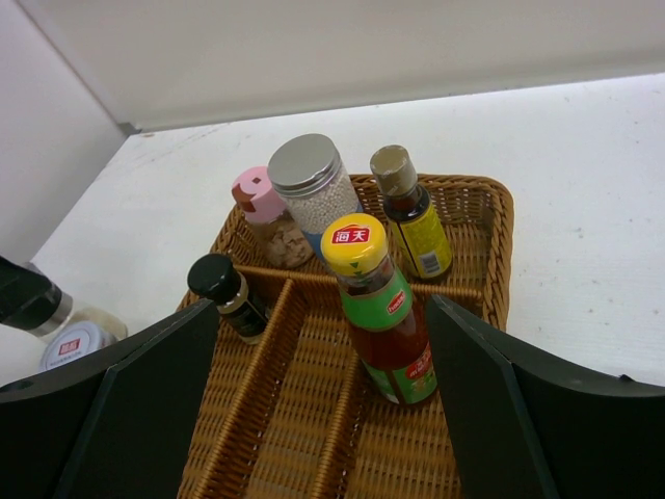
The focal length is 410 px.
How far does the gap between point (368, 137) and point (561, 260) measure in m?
0.304

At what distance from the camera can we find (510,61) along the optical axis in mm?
552

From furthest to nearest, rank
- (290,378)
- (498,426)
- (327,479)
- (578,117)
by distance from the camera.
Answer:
(578,117) > (290,378) > (327,479) > (498,426)

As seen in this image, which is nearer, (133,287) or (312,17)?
(133,287)

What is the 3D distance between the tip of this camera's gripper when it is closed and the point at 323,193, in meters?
0.180

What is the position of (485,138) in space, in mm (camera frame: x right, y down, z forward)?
(186, -140, 499)

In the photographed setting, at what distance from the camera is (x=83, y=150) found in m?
0.795

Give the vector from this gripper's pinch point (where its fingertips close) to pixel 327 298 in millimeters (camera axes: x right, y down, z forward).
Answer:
(-1, 24, 238)

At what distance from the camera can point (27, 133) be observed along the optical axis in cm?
69.8

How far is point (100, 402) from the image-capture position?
7.5cm

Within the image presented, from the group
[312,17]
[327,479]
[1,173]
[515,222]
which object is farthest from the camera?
[1,173]

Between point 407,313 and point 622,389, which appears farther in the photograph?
point 407,313

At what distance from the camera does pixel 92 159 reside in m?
0.814

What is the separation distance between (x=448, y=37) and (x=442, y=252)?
1.156 ft

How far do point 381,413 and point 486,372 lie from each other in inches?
10.38

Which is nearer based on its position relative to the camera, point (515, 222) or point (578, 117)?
point (515, 222)

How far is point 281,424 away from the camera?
0.352 m

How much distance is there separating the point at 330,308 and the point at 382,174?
16.4 cm

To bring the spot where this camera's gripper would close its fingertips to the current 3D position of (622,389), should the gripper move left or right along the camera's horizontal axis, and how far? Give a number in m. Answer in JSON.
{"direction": "right", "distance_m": 0.049}

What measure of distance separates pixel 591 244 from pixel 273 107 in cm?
55.3

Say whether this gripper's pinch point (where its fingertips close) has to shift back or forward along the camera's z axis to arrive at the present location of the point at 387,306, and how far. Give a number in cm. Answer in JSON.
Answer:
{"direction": "forward", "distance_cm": 7.4}

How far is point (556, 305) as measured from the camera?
0.350m

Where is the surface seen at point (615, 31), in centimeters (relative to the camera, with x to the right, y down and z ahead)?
(34.1, -26.8, 49.0)

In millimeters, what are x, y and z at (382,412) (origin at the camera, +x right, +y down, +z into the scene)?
(40, 130, 332)

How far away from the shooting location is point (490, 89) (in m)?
0.588

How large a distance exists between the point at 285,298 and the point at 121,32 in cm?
59.6

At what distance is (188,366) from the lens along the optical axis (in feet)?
0.390
